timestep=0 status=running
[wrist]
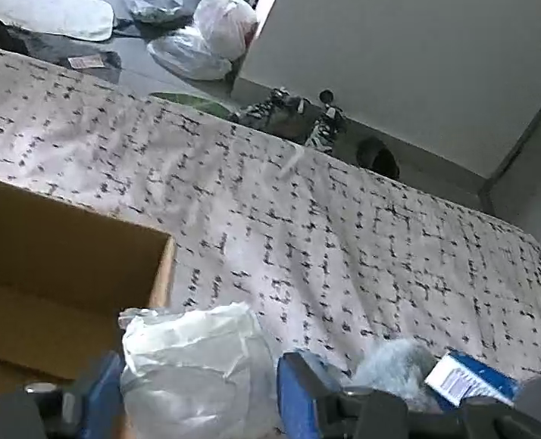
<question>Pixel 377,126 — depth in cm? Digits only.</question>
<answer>169</answer>
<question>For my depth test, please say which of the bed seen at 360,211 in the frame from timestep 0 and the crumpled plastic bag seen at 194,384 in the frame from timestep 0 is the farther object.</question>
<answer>bed</answer>
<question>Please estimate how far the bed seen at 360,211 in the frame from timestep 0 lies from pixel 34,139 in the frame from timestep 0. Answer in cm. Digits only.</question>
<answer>36</answer>
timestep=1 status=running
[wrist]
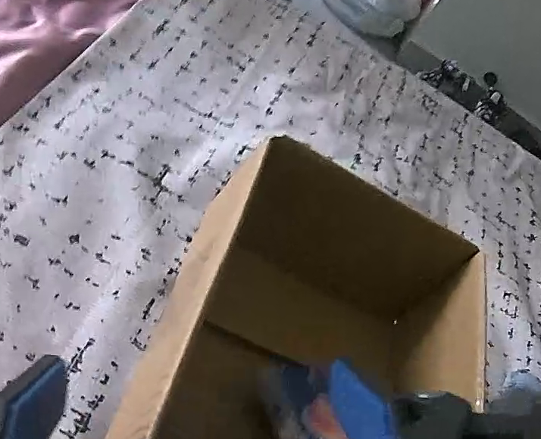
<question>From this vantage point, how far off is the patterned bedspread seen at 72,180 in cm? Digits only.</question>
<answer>35</answer>
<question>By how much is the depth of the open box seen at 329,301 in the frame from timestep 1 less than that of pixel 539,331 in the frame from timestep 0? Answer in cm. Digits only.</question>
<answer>23</answer>
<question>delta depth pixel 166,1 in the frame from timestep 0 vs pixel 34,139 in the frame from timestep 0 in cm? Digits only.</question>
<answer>106</answer>
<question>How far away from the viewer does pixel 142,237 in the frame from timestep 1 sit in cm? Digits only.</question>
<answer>34</answer>
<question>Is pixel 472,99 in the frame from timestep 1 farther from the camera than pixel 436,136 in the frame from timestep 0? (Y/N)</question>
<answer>N</answer>
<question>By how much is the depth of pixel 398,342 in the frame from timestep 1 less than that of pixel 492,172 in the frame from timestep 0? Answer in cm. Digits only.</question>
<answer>141</answer>
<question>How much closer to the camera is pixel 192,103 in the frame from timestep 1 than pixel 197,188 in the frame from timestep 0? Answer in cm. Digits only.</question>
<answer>11</answer>
